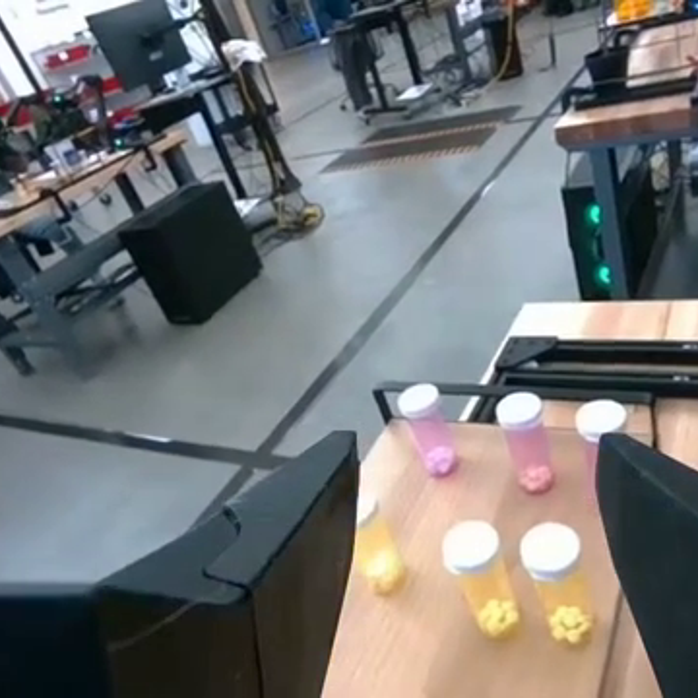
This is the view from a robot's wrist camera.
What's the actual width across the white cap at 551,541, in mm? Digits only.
26
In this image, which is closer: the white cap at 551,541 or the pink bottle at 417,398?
white cap
